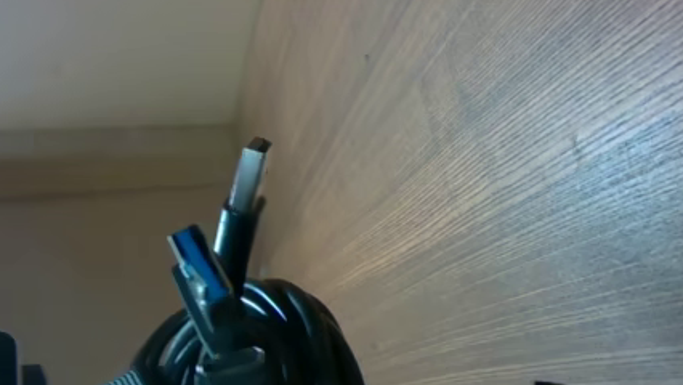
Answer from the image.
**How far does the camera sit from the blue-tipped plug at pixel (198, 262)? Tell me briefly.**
The blue-tipped plug at pixel (198, 262) lies at roughly 0.134 m from the camera.

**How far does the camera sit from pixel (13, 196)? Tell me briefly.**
Pixel (13, 196) lies at roughly 0.832 m from the camera.

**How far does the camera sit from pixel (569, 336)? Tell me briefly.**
Pixel (569, 336) lies at roughly 0.231 m from the camera.

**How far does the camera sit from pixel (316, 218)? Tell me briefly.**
Pixel (316, 218) lies at roughly 0.557 m from the camera.

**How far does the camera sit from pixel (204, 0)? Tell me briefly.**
Pixel (204, 0) lies at roughly 0.655 m from the camera.

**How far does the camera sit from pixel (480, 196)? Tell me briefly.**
Pixel (480, 196) lies at roughly 0.287 m from the camera.

